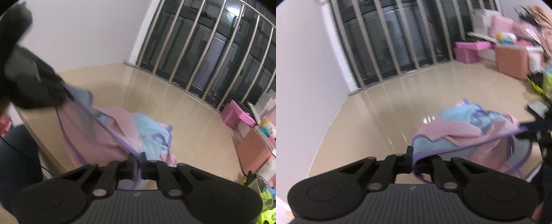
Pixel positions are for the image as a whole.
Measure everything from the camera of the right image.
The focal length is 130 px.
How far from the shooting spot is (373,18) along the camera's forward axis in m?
0.654

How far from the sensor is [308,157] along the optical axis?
13.00 inches

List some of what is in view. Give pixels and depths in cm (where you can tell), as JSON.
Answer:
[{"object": "salmon box", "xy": [512, 60], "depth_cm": 40.8}, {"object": "beige table", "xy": [379, 112], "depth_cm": 49.9}, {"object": "white wall", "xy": [302, 69]}, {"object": "barred window", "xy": [396, 34]}]

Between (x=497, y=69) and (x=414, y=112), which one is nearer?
(x=414, y=112)

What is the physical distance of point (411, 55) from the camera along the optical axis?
0.839m

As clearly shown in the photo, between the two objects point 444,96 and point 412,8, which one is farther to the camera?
point 412,8

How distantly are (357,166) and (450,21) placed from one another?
3.379 ft

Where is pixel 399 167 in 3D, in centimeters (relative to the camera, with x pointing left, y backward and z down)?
(1.0, -9.1, 3.7)

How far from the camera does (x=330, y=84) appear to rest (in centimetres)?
62.0

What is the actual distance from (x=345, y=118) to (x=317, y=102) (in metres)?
0.162

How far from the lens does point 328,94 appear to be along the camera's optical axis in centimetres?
58.4

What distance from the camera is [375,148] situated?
0.333 meters

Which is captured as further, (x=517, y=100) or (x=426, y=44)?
(x=426, y=44)

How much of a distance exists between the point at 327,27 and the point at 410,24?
607mm

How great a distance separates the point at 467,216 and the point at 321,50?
0.885 m

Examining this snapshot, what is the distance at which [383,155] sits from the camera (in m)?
0.304

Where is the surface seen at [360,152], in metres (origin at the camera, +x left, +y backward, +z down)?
(0.149, -0.335, 0.096)

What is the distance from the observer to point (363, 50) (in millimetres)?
762
